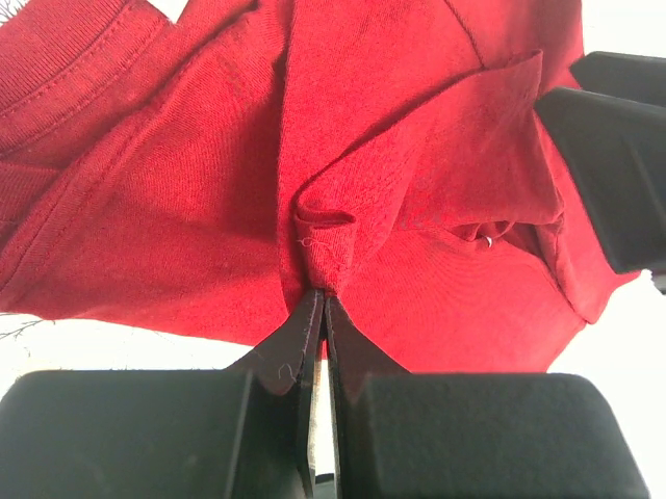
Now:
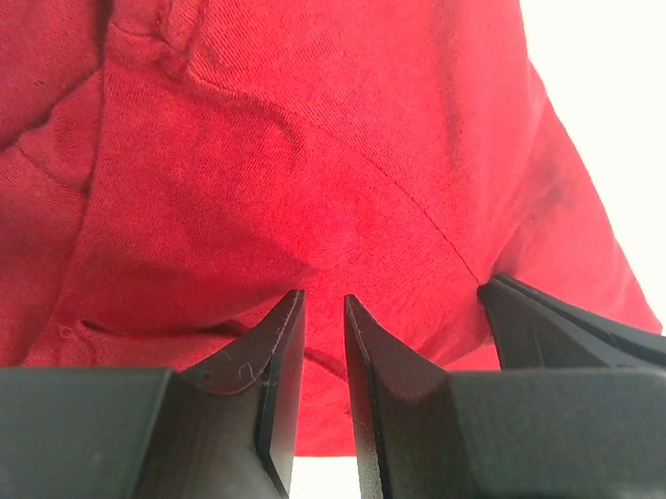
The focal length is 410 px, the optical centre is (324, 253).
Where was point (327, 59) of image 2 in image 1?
out of view
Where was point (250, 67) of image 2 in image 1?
out of view
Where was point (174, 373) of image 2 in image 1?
on the gripper
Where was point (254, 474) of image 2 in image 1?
on the gripper
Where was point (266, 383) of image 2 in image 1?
on the gripper
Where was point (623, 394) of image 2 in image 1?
on the gripper
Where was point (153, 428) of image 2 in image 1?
on the gripper
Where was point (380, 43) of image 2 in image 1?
out of view
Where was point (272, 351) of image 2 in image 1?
on the gripper
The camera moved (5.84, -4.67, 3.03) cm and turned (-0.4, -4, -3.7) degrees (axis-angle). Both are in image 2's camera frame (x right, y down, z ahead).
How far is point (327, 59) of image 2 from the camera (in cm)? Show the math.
Match in image 1: out of view, so can't triangulate
Depth ≈ 11.5 cm
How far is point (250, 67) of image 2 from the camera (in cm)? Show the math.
Match in image 1: out of view, so can't triangulate
Depth ≈ 10.6 cm
